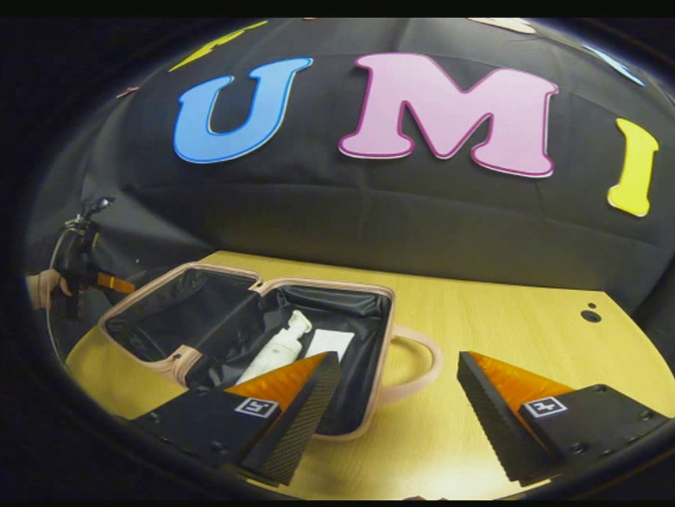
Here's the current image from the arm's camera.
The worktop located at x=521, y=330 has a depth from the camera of 12.2 inches.
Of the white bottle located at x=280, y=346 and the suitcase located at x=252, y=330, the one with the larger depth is the suitcase.
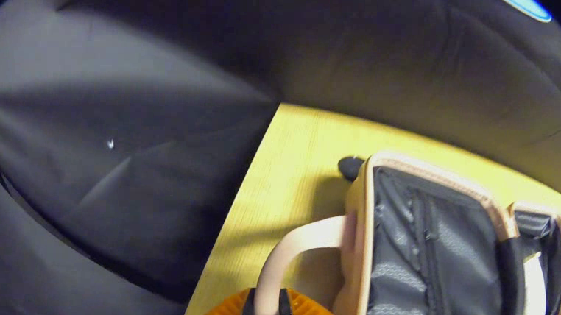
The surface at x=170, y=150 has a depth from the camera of 14.7 inches.
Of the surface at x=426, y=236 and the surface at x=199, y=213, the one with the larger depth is the surface at x=199, y=213.
